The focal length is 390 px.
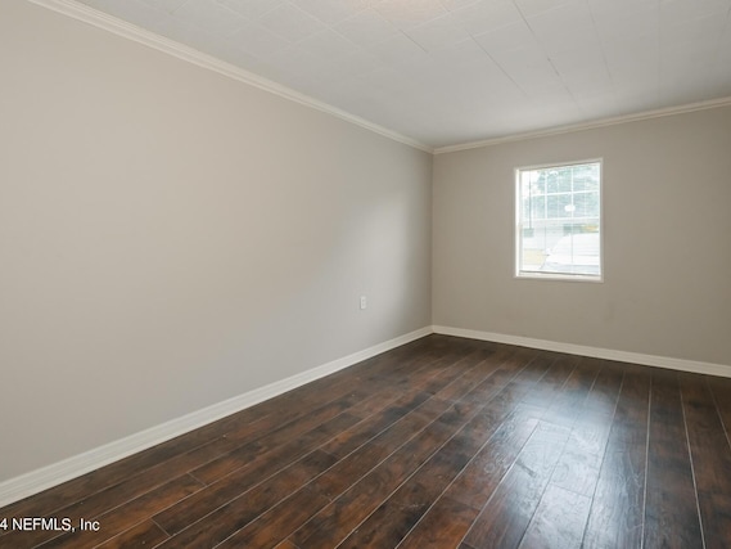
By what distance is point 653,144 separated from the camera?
12.0 ft

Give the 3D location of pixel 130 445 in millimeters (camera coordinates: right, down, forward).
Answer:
(-1337, 973, 2264)

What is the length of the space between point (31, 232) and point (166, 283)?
0.69m

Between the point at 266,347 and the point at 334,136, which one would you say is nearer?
the point at 266,347

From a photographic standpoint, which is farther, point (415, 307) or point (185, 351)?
point (415, 307)

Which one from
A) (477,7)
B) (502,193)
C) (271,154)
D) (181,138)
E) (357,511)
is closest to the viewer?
(357,511)

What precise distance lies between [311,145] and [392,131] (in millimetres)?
1277

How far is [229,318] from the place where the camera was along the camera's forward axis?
9.10ft

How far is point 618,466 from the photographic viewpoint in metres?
2.07

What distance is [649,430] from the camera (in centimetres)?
246

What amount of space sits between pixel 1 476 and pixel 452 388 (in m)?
2.75

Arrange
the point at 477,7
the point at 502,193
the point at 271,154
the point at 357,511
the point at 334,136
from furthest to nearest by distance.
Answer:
the point at 502,193, the point at 334,136, the point at 271,154, the point at 477,7, the point at 357,511

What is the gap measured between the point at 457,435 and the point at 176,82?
2789mm

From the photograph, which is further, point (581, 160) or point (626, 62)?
point (581, 160)

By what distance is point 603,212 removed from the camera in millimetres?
3932

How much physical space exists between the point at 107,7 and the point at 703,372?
16.9 feet

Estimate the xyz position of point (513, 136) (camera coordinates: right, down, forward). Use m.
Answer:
(1.68, -1.56, 4.43)

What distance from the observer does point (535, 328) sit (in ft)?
14.5

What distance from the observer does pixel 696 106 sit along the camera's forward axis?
341 centimetres

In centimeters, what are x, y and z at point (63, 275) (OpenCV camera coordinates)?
(-153, 1, 202)

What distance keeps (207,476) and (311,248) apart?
189 cm

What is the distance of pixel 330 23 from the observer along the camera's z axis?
221 centimetres

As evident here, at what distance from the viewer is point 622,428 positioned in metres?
2.48
